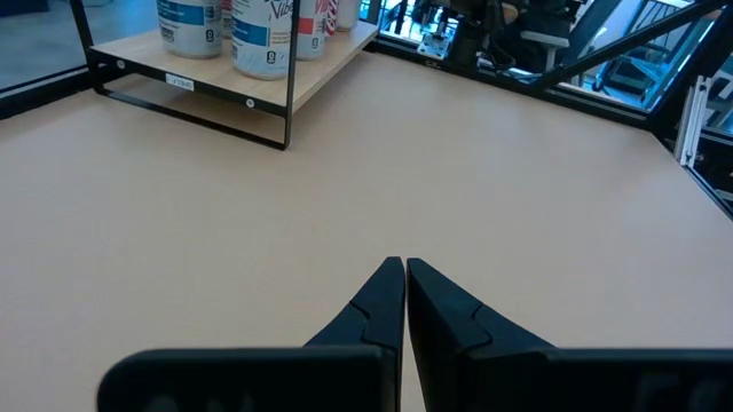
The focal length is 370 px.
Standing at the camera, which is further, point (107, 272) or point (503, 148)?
point (503, 148)

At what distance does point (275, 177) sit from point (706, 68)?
68.5 centimetres

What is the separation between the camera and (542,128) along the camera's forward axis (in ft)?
1.899

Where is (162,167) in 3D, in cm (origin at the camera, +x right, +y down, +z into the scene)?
(-17.9, -3.6, 31.6)

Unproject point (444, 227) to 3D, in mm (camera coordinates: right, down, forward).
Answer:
(67, 16, 332)

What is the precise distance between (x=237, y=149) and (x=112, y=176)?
107 millimetres

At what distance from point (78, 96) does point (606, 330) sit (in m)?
0.525

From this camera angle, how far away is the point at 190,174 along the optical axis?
12.49 inches

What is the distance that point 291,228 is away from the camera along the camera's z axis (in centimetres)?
29.1

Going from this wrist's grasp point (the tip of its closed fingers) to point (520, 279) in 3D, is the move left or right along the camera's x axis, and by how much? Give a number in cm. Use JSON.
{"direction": "right", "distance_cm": 11.1}

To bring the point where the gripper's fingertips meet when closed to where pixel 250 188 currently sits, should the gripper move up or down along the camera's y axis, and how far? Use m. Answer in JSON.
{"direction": "up", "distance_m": 0.037}

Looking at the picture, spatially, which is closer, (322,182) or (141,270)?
(141,270)

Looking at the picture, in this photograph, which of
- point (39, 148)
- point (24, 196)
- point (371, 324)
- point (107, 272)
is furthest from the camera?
point (39, 148)

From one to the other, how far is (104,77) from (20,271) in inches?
9.81

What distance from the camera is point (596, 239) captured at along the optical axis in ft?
1.194

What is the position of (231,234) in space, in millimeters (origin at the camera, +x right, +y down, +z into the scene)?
(-102, 18, 274)

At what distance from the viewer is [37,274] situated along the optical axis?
21.8 cm

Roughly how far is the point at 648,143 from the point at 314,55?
58.1 centimetres

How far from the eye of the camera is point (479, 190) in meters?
0.393

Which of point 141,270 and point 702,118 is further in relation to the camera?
point 702,118

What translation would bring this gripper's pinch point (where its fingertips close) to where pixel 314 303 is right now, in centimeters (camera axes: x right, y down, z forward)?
(-4.7, 4.2, 13.2)

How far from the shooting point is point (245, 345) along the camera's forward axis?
0.209 meters

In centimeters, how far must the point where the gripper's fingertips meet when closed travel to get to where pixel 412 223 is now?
21.9

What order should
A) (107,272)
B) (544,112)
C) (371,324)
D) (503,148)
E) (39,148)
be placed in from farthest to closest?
1. (544,112)
2. (503,148)
3. (39,148)
4. (107,272)
5. (371,324)

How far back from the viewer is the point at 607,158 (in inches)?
20.99

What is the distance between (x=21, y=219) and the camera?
0.803 ft

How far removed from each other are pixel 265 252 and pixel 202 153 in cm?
13.9
